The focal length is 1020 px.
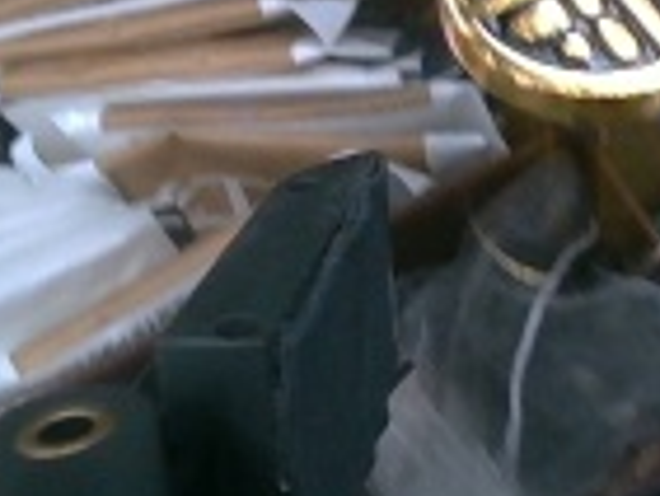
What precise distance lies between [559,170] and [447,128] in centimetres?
1.6

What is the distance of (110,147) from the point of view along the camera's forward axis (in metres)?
0.14

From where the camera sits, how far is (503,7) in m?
0.10

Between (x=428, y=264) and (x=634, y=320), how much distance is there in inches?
1.11

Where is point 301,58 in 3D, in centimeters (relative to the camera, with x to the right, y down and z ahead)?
(-0.4, -2.8, 15.3)

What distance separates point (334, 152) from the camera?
13.6 cm

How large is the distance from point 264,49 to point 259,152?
0.03m

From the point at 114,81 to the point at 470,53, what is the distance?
6.4 cm

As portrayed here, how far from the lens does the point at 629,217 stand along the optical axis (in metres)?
0.13

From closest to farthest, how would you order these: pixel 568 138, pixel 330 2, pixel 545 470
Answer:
1. pixel 545 470
2. pixel 568 138
3. pixel 330 2

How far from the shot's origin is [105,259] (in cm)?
13.5

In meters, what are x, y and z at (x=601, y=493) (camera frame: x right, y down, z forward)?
(0.030, 0.027, 0.111)

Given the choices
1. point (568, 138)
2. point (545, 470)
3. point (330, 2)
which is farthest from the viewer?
point (330, 2)

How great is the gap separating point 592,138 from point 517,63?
0.110ft

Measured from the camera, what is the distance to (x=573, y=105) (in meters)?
0.10

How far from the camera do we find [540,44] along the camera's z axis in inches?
4.03

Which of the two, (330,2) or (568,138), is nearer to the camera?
(568,138)

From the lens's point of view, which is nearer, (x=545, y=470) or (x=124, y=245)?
(x=545, y=470)

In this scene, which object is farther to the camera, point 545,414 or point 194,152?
point 194,152

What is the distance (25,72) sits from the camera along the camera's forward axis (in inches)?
6.31

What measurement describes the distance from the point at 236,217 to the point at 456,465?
44 millimetres

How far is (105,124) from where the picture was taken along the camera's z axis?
0.14m

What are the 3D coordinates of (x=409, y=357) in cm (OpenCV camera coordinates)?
(1.0, 1.3, 12.4)
